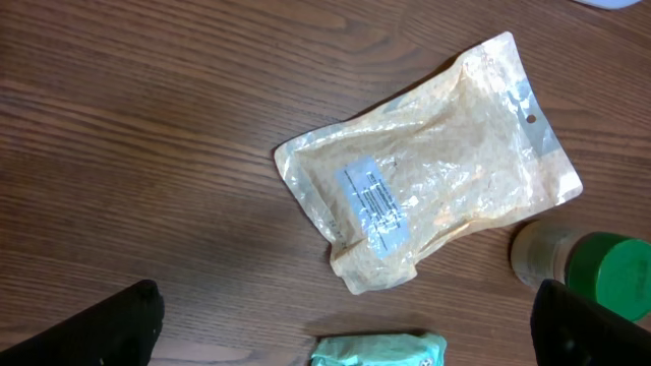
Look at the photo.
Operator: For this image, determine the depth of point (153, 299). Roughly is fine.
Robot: 9 centimeters, roughly.
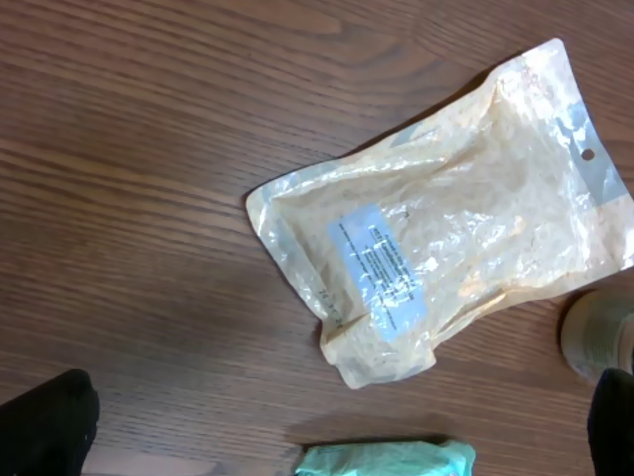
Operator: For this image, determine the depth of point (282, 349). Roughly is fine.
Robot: 28 centimeters, roughly.
